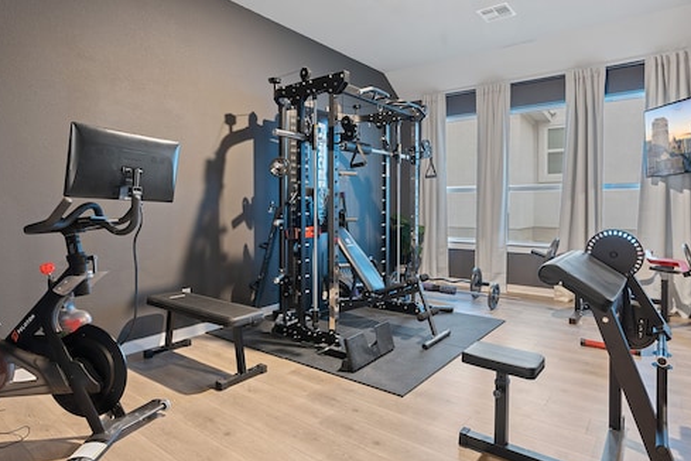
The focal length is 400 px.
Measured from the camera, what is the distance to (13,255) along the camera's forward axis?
2.77 m

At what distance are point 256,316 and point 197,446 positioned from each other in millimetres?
923

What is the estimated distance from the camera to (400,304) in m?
4.41

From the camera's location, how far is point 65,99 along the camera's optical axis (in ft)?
9.60

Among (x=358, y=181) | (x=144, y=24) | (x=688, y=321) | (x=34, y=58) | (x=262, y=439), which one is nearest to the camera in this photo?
(x=262, y=439)

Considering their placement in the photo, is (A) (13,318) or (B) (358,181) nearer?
(A) (13,318)

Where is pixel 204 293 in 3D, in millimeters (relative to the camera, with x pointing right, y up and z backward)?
(-1337, -585, -3874)

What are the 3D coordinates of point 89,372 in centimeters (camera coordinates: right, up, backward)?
(-130, -72, -212)

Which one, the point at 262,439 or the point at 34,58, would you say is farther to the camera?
the point at 34,58

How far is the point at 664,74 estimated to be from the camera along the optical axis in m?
4.30

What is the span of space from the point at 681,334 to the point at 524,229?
3.02 metres

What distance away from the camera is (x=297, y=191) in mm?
3597

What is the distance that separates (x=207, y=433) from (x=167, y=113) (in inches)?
103

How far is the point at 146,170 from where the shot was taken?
2.15 metres

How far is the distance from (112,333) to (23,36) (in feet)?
7.28

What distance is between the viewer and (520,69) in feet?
17.0

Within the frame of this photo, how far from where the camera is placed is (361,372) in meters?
2.90

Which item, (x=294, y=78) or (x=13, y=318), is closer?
(x=13, y=318)

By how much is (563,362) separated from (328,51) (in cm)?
432

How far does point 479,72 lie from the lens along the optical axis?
545 cm

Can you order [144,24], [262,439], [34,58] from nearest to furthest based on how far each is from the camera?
[262,439]
[34,58]
[144,24]

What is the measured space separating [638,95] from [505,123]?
1.53m

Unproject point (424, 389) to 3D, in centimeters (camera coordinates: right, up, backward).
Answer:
(52, -103, -265)
